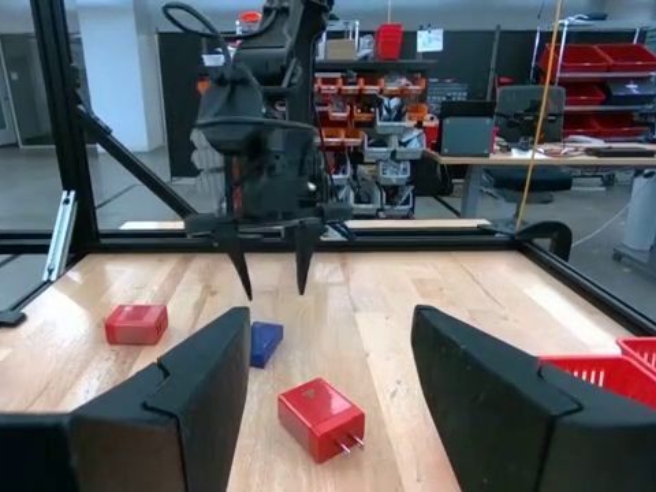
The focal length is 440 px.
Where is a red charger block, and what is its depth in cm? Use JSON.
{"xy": [135, 325], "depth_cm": 47.7}
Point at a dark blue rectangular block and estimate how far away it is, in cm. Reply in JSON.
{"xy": [265, 330], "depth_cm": 47.3}
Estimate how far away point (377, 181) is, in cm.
230.0
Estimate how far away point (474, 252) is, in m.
0.741
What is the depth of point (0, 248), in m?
0.743
